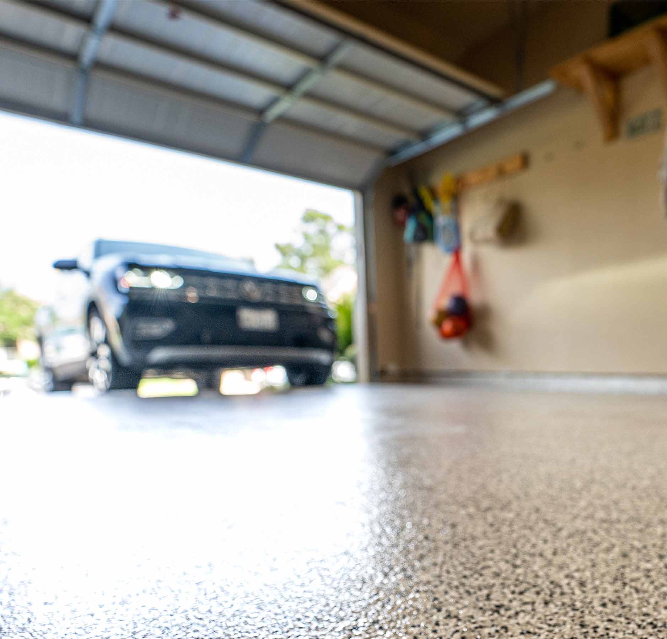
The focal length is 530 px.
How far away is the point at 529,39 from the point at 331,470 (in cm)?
547

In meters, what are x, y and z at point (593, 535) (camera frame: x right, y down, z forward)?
(0.29, 0.24, 0.60)

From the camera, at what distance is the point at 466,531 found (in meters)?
0.62

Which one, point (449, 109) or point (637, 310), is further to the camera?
point (449, 109)

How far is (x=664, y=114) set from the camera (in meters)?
4.17

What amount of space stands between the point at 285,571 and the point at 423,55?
179 inches

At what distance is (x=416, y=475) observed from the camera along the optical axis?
37.3 inches

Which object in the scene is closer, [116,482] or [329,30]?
[116,482]

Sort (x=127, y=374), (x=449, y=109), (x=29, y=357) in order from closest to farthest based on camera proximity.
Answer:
1. (x=127, y=374)
2. (x=449, y=109)
3. (x=29, y=357)

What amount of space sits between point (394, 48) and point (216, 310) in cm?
253

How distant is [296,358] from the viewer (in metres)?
3.84

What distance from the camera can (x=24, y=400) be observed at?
3.28 metres

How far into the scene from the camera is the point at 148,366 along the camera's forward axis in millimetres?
3248

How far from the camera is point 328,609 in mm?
406

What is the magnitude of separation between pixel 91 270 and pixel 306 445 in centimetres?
296

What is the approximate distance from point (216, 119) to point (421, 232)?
248 centimetres

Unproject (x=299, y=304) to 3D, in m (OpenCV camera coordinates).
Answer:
(-0.25, -0.11, 3.91)

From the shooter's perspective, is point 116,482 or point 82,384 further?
point 82,384

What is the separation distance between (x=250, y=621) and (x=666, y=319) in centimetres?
453

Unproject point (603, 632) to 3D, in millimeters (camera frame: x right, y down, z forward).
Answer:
(185, 215, 364)

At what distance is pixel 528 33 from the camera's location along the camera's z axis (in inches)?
203

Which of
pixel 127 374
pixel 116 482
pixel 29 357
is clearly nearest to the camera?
pixel 116 482

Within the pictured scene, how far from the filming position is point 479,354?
5.45 metres
